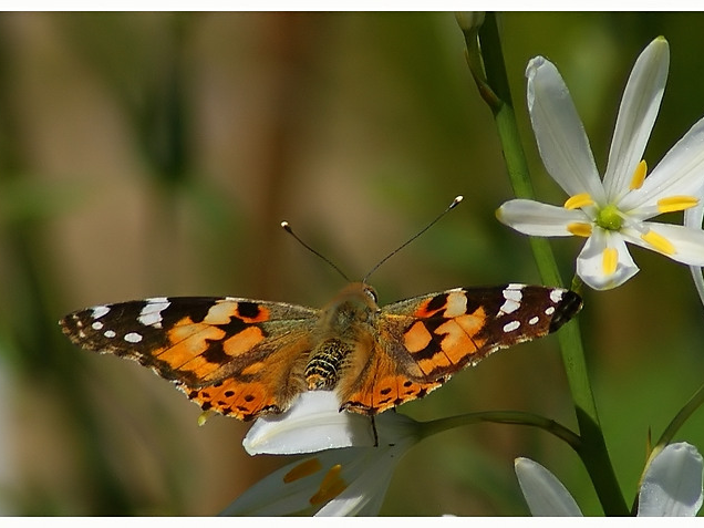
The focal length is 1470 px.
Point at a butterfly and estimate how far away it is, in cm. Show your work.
Position in the image: (320, 344)
Edge pixels: (72, 340), (581, 304)
Size in the image = √((581 - 72)² + (340 - 304)²) = 510 px
Real size ≈ 5.8 cm
Distance from the camera = focal length × real size / size in the image = 1470 × 5.8 / 510 = 16.7 cm
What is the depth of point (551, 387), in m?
0.253
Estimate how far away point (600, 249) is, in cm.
15.7
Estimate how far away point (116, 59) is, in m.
0.247
